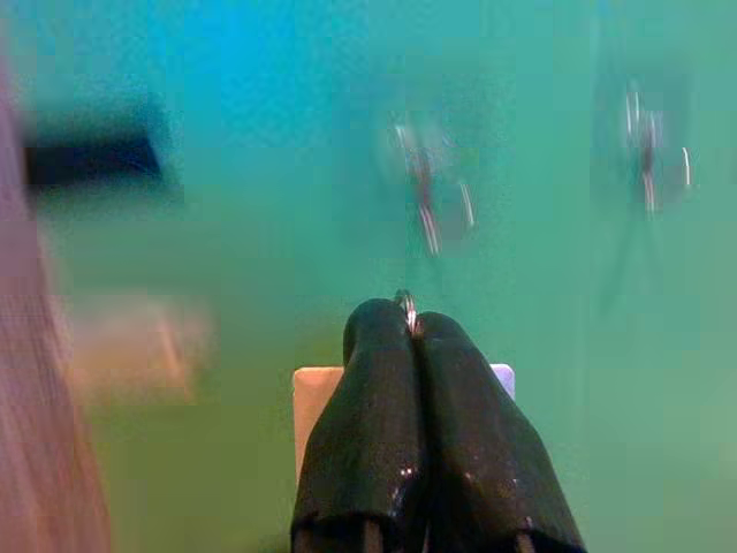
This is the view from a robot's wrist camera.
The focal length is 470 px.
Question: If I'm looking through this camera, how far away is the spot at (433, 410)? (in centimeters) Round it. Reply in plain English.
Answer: The z-distance from the camera to the spot at (433, 410) is 7cm.

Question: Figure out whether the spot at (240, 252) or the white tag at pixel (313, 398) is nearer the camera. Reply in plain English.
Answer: Weighing the white tag at pixel (313, 398) against the spot at (240, 252) for camera distance, the nearer is the white tag at pixel (313, 398).

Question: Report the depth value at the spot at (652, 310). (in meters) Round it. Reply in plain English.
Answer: Relative to the camera, the spot at (652, 310) sits at a depth of 0.23m.

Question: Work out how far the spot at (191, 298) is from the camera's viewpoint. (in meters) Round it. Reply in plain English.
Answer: The spot at (191, 298) has a depth from the camera of 0.14m.

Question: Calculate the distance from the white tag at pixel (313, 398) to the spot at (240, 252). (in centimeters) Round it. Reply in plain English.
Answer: The distance of the white tag at pixel (313, 398) from the spot at (240, 252) is about 6cm.

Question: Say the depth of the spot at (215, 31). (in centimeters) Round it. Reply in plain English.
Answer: The spot at (215, 31) has a depth from the camera of 13cm.

